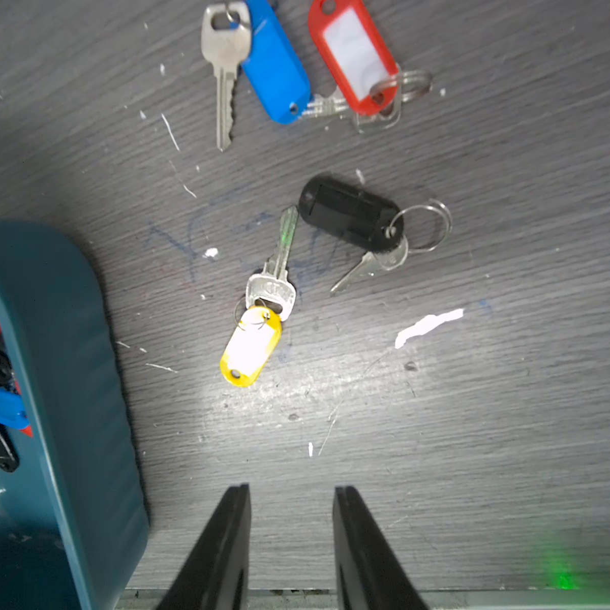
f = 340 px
> If a robot mixed up left and right and fetched what it thought was the left one of the black-tagged key near column 354, row 214 and the yellow tag near column 256, row 335 in this image, which would it bring, the black-tagged key near column 354, row 214 or the yellow tag near column 256, row 335?
the black-tagged key
> Passing an item from the spot of the yellow tag near column 256, row 335 to the spot of the red-tagged key near column 354, row 52, which image direction does it move: right or left?
right
> Treating the picture as a map oriented with north at the top, which is further south: the red-tagged key near column 354, row 52 or the black-tagged key near column 354, row 214?
the black-tagged key
